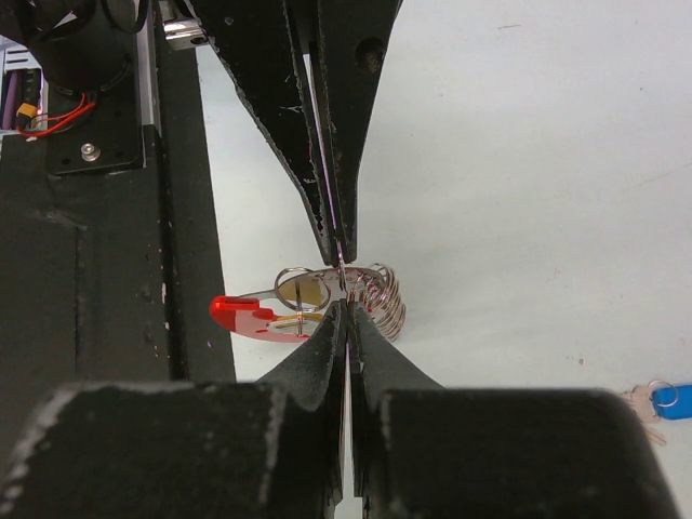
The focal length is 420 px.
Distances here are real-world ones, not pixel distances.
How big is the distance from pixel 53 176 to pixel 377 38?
331 millimetres

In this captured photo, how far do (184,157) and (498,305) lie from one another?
283 mm

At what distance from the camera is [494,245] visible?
0.34 m

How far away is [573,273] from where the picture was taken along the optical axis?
33.4 cm

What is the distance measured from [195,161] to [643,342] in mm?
384

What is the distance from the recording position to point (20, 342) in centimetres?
28.4

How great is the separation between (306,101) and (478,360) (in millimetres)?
245

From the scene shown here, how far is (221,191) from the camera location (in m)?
0.34

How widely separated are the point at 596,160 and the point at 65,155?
45.0 cm

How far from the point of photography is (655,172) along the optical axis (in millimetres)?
375

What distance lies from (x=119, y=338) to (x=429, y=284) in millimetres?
226

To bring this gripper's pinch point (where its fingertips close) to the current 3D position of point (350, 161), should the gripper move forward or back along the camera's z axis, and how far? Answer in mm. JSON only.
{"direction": "back", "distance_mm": 22}

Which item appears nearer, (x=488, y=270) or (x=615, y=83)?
(x=488, y=270)

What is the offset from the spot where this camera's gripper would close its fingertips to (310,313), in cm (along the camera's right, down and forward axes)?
(-1.6, 0.4, 2.8)

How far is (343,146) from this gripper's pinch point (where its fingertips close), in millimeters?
57

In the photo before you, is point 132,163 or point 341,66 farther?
point 132,163

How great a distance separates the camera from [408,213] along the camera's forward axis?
1.124 feet

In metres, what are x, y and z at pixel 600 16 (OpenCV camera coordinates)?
(0.264, -0.261, 0.443)

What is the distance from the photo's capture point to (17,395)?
273 millimetres

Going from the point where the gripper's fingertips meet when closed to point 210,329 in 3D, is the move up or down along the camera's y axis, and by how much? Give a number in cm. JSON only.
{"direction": "down", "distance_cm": 3.1}

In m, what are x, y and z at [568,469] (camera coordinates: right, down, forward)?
(0.016, 0.015, 0.030)

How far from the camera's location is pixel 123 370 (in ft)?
0.93

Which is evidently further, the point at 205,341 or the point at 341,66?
the point at 205,341

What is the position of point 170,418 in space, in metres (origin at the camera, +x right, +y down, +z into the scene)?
(-0.014, 0.012, 0.033)

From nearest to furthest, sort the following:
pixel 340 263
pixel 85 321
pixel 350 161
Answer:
pixel 350 161 < pixel 340 263 < pixel 85 321

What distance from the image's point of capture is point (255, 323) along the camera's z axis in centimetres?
19.9

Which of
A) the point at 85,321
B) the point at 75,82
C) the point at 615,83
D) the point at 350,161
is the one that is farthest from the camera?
the point at 615,83
